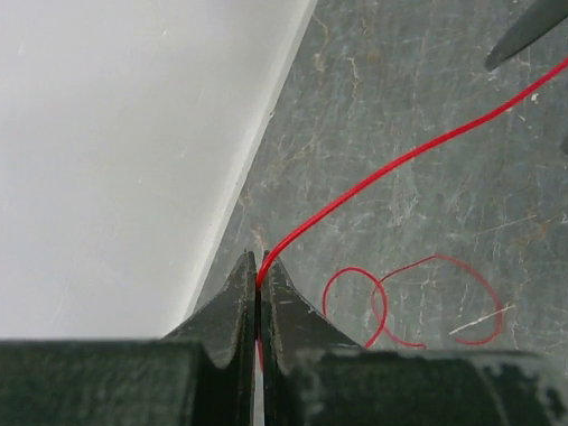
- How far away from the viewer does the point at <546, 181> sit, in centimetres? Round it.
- 43 centimetres.
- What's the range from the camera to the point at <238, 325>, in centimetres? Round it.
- It's about 9 centimetres away.
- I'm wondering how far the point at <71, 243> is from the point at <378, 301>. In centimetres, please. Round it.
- I get 40 centimetres.
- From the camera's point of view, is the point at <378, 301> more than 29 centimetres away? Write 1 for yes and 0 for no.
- 1
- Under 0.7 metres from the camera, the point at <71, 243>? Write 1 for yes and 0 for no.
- 1
